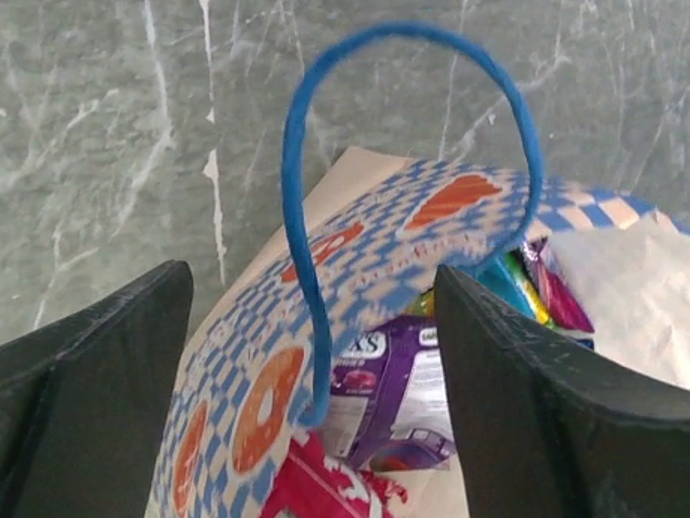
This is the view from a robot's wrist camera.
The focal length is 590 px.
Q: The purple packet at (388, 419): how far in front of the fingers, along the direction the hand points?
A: 0.044 meters
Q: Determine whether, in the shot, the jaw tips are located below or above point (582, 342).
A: above
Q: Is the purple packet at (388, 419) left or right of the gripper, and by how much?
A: right by 0.030 meters
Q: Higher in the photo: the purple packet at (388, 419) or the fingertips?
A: the fingertips
